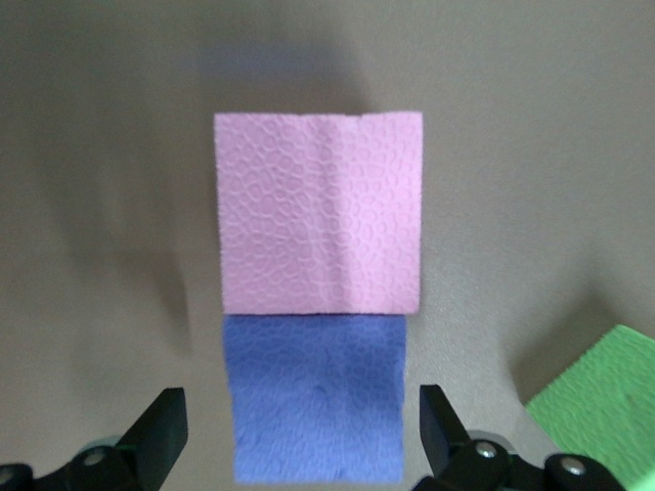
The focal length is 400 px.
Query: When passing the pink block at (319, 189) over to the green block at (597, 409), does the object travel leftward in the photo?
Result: No.
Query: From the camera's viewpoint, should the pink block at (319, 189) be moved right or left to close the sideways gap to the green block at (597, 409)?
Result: Right.
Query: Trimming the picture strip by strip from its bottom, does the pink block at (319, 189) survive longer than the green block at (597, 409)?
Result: Yes.
